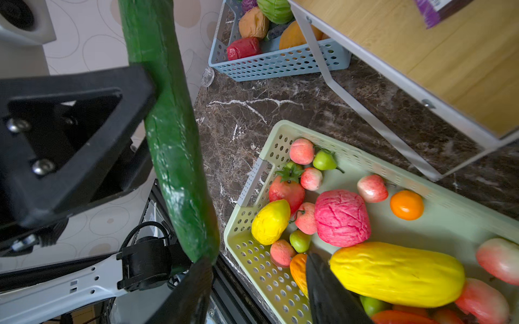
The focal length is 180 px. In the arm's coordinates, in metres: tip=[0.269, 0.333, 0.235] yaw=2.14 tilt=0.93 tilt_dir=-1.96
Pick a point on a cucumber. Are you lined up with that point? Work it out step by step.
Cucumber: pixel (146, 17)
Spot straight below the gripper: (337, 233)
Error right in the image ≈ -0.023 m
Error up in the image ≈ 0.114 m
Image right, in the arm's axes = (cos(yaw), sin(yaw)) = (cos(2.14), sin(2.14)) = (-0.539, 0.842)
Image up, in the arm's axes = (-sin(yaw), cos(yaw)) = (-0.842, -0.539)
Move = error right * image right + error up * image up = -0.023 * (-0.539, 0.842) + 0.114 * (-0.842, -0.539) = (-0.084, -0.081) m
Target = tip + move = (0.269, 0.333) + (-0.084, -0.081) = (0.185, 0.252) m
Distance to move = sqrt((-0.084)^2 + (-0.081)^2) = 0.117 m
Lined up (within 0.02 m)? 0.117 >= 0.02, so no
